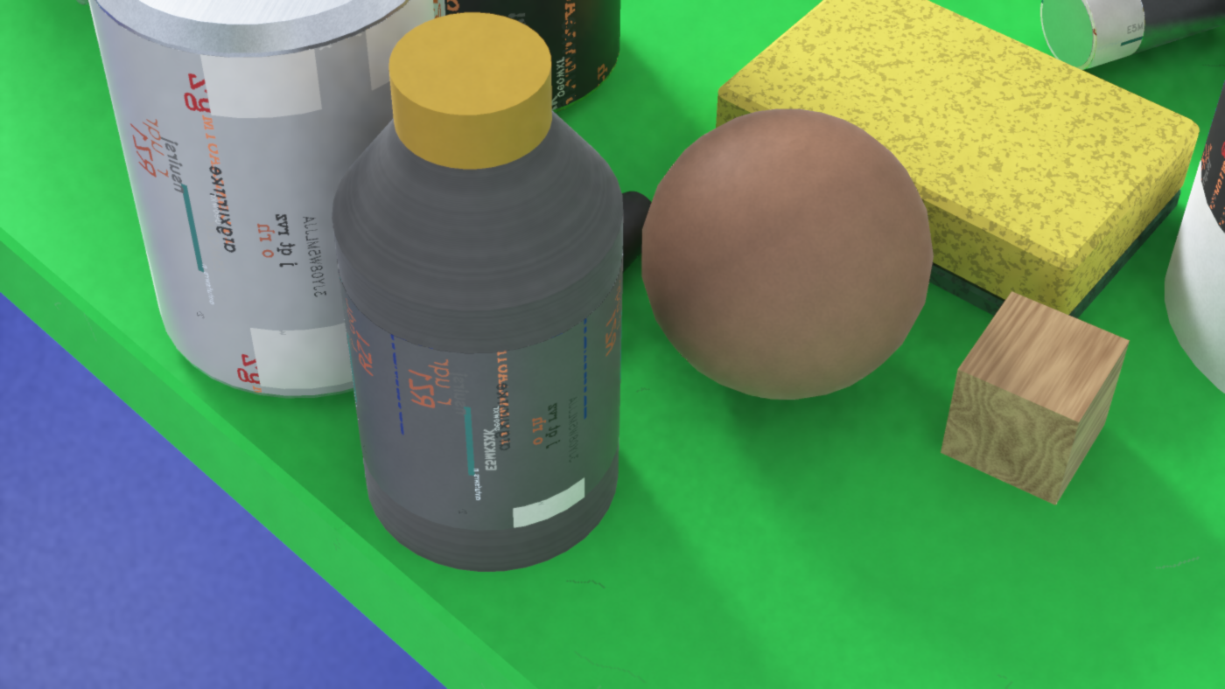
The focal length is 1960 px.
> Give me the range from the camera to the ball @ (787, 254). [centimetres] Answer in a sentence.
In this image, the depth of the ball @ (787, 254) is roughly 41.7 centimeters.
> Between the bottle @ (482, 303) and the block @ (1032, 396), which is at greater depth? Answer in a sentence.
Measured from the camera, the farther of the bottle @ (482, 303) and the block @ (1032, 396) is the block.
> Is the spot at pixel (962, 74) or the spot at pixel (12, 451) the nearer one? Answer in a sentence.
Of the spot at pixel (962, 74) and the spot at pixel (12, 451), the one in front from the camera's view is the spot at pixel (962, 74).
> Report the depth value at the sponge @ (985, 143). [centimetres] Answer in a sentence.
Seen from the camera, the sponge @ (985, 143) lies at a depth of 48.5 centimeters.
